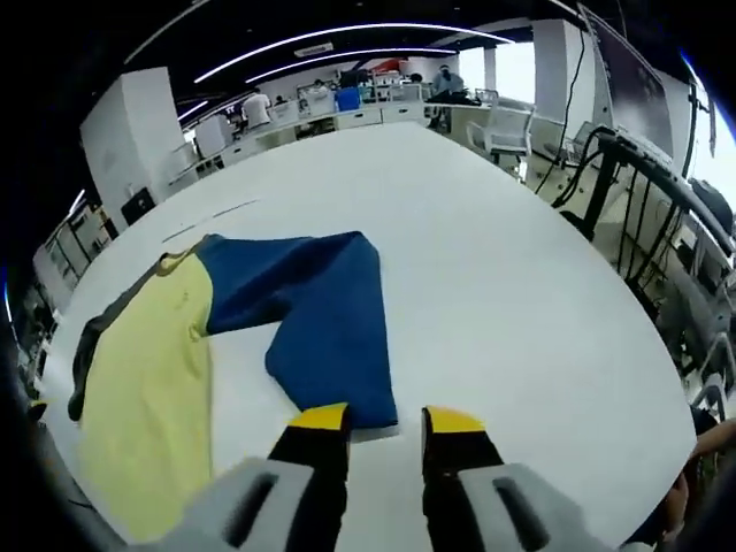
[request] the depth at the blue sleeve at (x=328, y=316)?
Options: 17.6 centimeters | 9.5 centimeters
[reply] 17.6 centimeters
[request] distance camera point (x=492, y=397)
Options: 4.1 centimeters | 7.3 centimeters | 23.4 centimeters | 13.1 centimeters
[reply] 13.1 centimeters
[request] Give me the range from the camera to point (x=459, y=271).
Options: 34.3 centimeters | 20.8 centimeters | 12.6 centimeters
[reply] 20.8 centimeters
